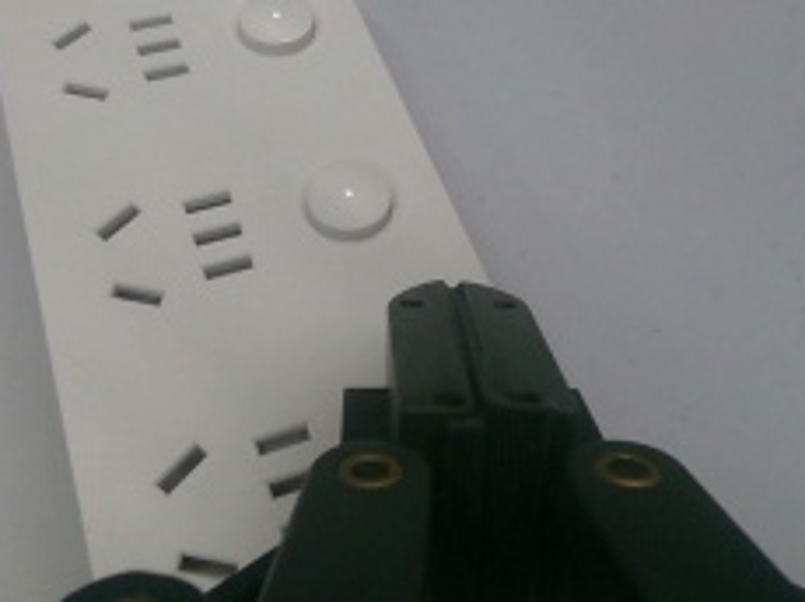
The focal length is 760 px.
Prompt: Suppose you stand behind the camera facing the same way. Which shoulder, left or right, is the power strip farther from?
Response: right

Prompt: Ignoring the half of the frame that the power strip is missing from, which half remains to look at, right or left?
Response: left

